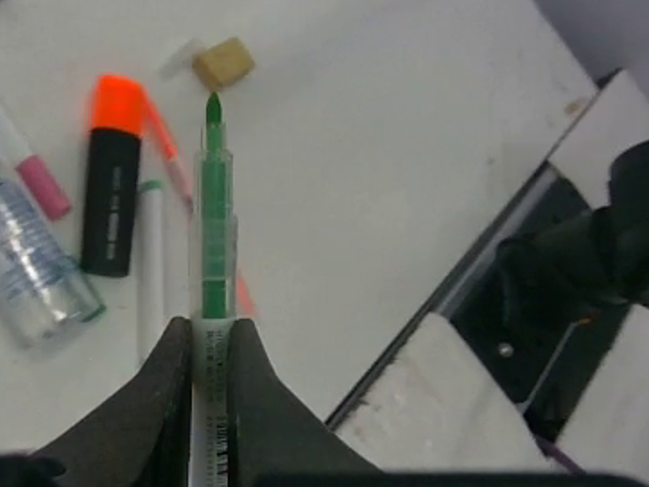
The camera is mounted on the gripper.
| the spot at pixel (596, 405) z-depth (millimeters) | 502 |
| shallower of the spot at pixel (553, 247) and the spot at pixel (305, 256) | spot at pixel (305, 256) |
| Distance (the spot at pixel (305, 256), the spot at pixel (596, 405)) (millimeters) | 244 |
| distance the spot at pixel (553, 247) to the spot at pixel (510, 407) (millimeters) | 107 |
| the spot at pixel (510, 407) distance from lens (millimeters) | 453 |
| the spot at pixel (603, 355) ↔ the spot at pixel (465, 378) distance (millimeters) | 150 |
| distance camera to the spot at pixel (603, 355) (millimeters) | 531 |
